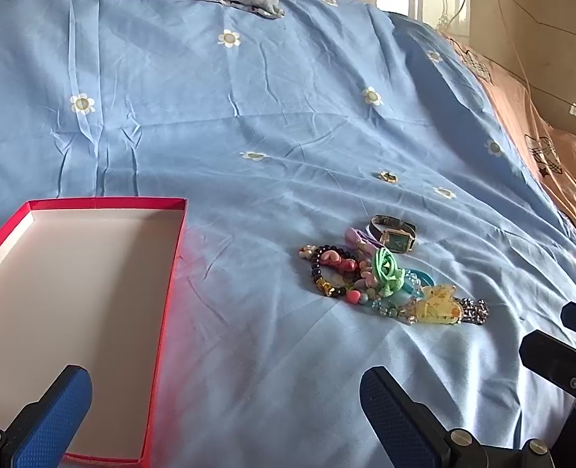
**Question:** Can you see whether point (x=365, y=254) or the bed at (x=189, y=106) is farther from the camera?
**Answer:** The bed at (x=189, y=106) is further away.

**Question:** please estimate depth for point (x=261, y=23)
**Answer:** The camera is 23.7 inches from point (x=261, y=23).

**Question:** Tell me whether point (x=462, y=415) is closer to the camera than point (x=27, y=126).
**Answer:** yes

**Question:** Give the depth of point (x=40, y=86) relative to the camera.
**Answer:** Roughly 16.2 inches.

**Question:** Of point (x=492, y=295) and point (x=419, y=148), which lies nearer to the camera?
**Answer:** point (x=492, y=295)

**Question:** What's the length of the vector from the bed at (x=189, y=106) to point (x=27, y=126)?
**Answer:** It comes to 12.1 inches.

